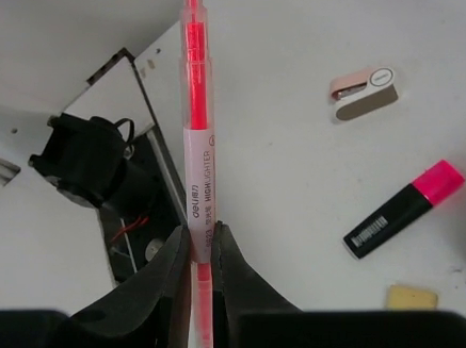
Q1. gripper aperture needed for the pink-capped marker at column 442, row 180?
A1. About 24 mm across.

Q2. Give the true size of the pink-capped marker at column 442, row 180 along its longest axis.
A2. 105 mm, roughly.

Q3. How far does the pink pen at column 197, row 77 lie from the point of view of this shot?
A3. Somewhere near 116 mm.

